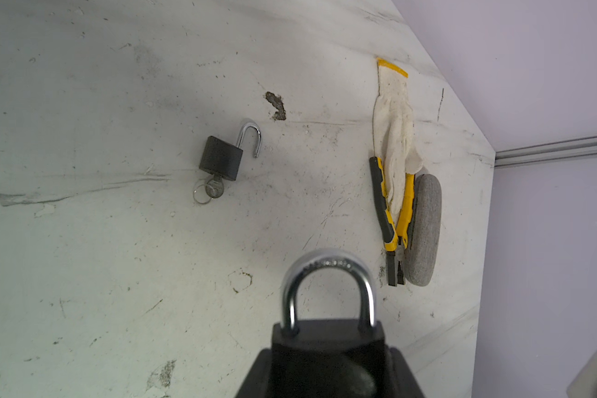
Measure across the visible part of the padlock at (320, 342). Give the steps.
True size ~ 3.1 cm
Edge pixels: (271, 342), (384, 342)
Apparent size = 384 - 271 = 113 px
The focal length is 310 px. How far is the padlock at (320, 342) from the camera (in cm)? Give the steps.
Distance = focal length * true size / apparent size = 310 * 3.1 / 113 = 8.5 cm
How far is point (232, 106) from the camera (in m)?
0.293
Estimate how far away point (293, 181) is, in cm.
33.7
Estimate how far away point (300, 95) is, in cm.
35.1
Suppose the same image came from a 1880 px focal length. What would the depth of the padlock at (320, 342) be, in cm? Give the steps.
Distance = focal length * true size / apparent size = 1880 * 3.1 / 113 = 51.6 cm
